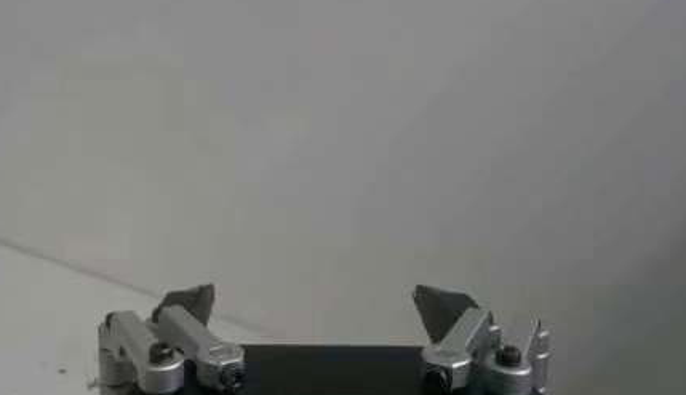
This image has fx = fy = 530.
Input: Distance, the surface at (95, 370) to the surface at (443, 15) in cm? Leave out the unit.
Output: 42.0
Input: Which of the surface at (95, 370) and the surface at (683, 287) is at the front, depth-wise?
Output: surface at (95, 370)
Input: Need depth of the surface at (443, 15) from the camera. (in cm) Leave out the unit.
Output: 47.9
Input: The surface at (235, 128) — depth in cm? Leave out the unit.
Output: 51.2
Input: What's the depth to the surface at (299, 333) in cm? Leave out the unit.
Output: 55.7
Input: Distance of the surface at (683, 287) relative to the surface at (264, 330) in cm? Leave out the unit.
Output: 40.5
Input: Would the surface at (264, 330) be more than 30 centimeters from the camera in this shot? (Y/N)
Output: Y.
Input: Find the distance between the surface at (382, 231) and the camera. (in cm) Leave out the unit.
Output: 53.2
